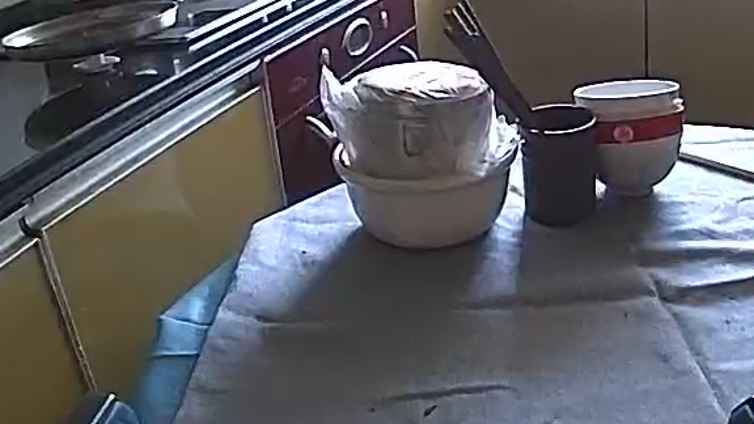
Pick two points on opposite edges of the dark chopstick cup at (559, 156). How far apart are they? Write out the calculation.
Physical size ≈ 12.5 cm
Edge pixels: (559, 105), (559, 227)
Size in pixels = 227 - 105 = 122 px
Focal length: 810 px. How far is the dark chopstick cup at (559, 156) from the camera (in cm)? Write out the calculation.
Depth = focal length · physical size / size in pixels = 810 · 12.5 / 122 = 83.0 cm
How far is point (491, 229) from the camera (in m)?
0.809
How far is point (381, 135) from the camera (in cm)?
74.7
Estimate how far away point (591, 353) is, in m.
0.604
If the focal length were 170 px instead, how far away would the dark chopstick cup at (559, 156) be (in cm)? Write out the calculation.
Depth = focal length · physical size / size in pixels = 170 · 12.5 / 122 = 17.4 cm
